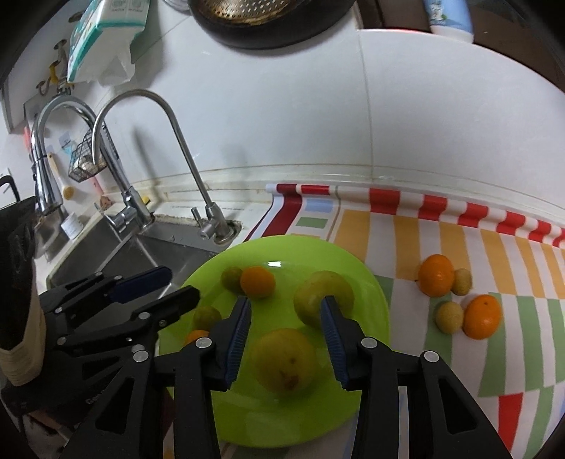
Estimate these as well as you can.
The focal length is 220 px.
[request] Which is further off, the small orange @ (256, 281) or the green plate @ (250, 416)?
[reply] the small orange
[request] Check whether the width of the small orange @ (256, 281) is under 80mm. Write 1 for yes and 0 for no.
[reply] 1
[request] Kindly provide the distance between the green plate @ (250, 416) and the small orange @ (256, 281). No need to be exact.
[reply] 13cm
